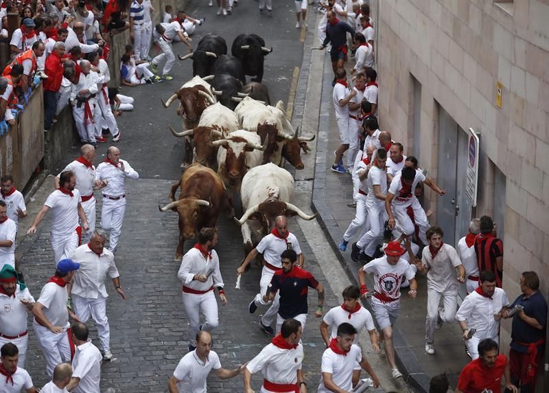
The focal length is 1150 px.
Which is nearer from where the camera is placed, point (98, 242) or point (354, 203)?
point (98, 242)

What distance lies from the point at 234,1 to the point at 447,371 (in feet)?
75.4

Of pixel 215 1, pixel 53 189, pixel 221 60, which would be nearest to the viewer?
pixel 53 189

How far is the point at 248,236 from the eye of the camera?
17156 millimetres

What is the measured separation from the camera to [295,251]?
13867mm

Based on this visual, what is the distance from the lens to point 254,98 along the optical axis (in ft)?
75.5

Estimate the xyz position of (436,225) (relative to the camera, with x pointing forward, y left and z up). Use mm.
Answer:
(17266, -2432, -427)

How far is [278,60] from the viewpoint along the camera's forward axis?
99.5ft

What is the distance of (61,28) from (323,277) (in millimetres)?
8964

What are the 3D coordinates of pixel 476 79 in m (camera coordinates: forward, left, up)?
(14.84, -2.60, 1.51)

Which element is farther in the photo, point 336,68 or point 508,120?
point 336,68

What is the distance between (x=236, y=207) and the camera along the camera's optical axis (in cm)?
1992

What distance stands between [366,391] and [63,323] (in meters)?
3.61

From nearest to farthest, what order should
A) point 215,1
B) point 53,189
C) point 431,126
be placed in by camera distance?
point 431,126 → point 53,189 → point 215,1

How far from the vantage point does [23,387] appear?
1165 centimetres

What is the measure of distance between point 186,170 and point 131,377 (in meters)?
5.42

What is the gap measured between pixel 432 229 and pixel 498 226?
3.31ft

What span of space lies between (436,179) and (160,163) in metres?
6.58

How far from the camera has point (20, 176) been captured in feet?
64.6

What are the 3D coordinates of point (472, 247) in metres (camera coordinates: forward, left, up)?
(13.97, -2.40, -0.62)

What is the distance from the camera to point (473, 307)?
12.9 metres

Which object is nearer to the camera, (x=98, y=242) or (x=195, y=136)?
(x=98, y=242)

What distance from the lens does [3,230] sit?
14844 millimetres
